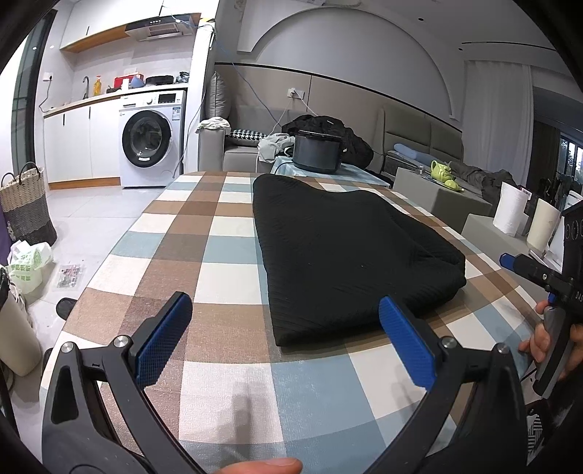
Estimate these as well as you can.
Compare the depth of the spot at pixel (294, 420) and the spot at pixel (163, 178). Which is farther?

the spot at pixel (163, 178)

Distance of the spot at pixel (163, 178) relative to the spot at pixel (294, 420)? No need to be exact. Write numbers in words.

two hundred twenty-one centimetres

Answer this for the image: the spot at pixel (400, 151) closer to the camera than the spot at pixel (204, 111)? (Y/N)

N

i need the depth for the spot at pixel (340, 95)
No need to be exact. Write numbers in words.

two hundred seventy-one centimetres

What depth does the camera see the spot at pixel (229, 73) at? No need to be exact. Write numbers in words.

two hundred twenty-three centimetres

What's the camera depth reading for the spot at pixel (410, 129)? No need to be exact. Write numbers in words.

three hundred six centimetres

